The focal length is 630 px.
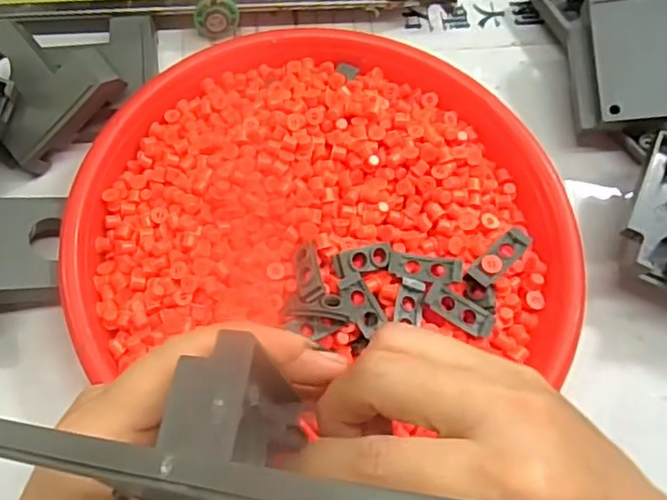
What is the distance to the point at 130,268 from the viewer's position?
31.0cm

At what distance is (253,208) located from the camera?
0.32 meters

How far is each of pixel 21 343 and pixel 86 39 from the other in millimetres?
183

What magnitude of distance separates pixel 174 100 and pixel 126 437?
22.7 centimetres

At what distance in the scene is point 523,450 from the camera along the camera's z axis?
7.07 inches

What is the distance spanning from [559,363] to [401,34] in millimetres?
223

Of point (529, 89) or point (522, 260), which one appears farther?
point (529, 89)

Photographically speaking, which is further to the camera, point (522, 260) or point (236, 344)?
point (522, 260)

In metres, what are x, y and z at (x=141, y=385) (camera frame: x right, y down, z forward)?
(-0.056, 0.039, 0.178)

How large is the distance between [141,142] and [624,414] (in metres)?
0.29

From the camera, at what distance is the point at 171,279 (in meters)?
0.30

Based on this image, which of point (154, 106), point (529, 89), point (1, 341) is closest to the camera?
point (1, 341)

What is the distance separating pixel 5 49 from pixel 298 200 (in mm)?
188

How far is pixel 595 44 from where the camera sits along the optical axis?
367 millimetres

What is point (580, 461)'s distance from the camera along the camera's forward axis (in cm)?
18.5

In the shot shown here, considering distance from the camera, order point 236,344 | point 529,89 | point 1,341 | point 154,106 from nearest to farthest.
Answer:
point 236,344, point 1,341, point 154,106, point 529,89

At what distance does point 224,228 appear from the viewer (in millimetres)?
320

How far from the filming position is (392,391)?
0.619 feet

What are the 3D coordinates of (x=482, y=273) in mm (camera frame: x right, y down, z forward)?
(71, 11, 325)

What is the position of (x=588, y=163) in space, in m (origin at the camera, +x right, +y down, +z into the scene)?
(0.143, -0.051, 0.386)

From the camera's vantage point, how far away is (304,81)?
1.173 ft

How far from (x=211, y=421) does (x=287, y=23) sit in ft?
1.03
